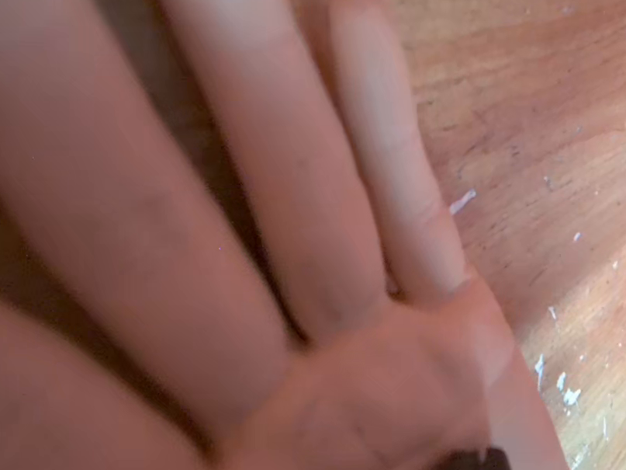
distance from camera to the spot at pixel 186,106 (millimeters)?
77 millimeters.

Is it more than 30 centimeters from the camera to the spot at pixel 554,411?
No.

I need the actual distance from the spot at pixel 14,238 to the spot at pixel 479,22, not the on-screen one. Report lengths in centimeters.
8.1 centimeters.

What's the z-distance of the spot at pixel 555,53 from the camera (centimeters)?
11.8 centimeters.

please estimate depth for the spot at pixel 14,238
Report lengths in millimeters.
74 millimeters.

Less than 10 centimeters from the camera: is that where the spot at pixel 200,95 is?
Yes.

